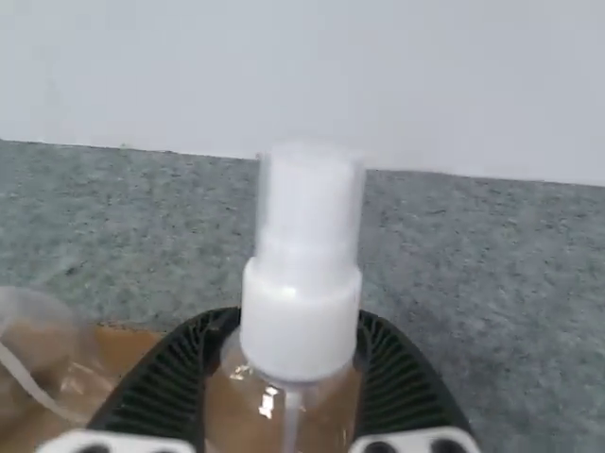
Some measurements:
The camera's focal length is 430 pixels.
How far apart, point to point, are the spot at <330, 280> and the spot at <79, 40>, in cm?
Close to 36.0 cm.
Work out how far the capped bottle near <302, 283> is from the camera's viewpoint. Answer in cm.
It's roughly 10.4 cm from the lens.
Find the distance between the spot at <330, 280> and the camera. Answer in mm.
Roughly 106 mm.
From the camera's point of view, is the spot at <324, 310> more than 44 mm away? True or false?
true
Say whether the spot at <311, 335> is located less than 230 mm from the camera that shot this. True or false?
true
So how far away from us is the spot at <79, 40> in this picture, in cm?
It's roughly 35.5 cm from the lens.
